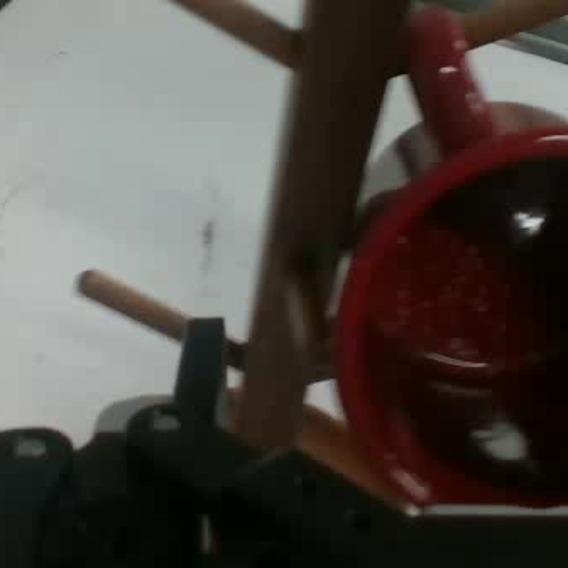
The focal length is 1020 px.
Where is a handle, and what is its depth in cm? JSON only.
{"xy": [457, 119], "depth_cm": 23.2}
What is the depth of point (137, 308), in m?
0.32
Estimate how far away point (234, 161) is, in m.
0.61
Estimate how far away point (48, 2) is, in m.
0.71
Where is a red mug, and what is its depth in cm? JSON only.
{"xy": [521, 284], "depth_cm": 30.5}
